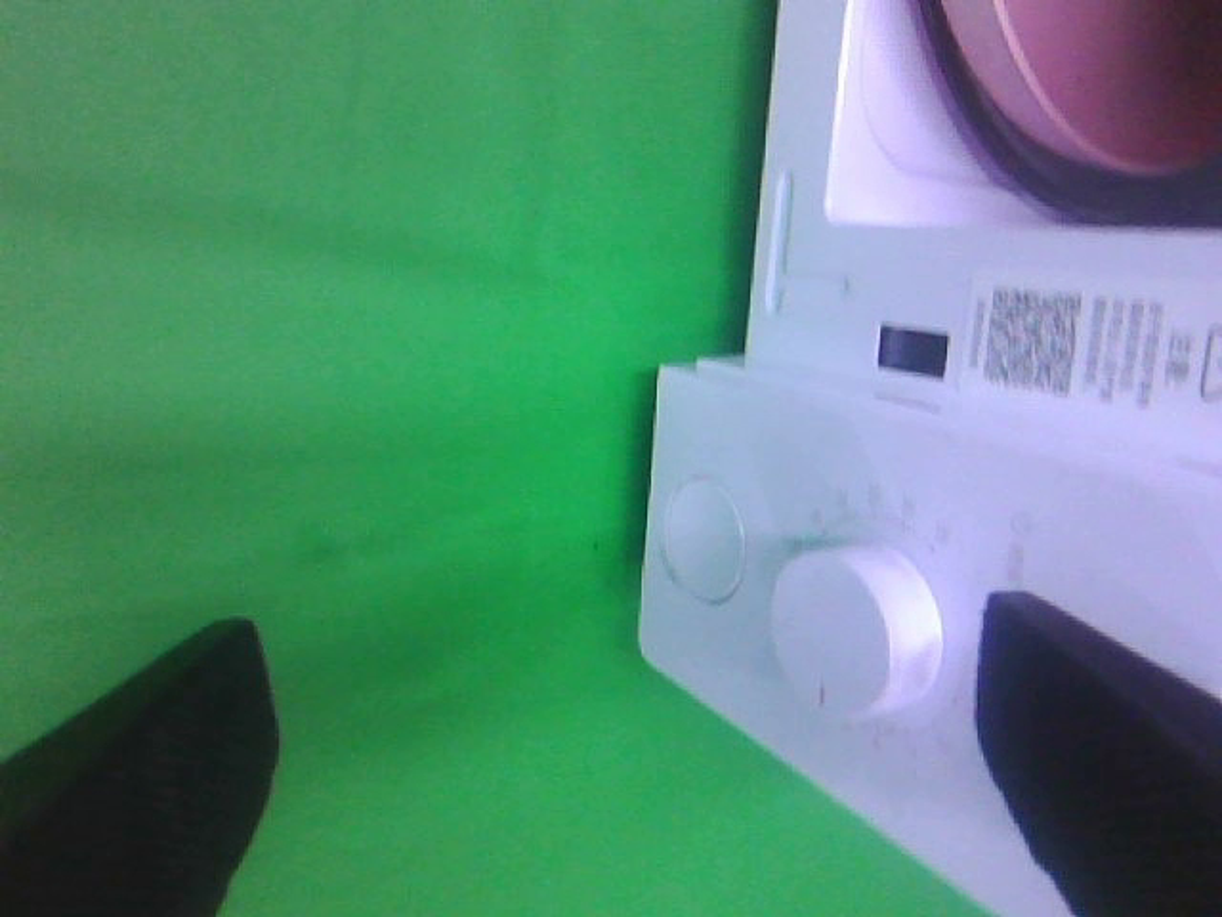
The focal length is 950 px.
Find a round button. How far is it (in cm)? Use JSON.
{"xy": [854, 610], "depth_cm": 20.4}
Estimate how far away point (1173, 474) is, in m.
0.17
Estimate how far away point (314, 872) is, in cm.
26.6
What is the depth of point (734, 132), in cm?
28.9
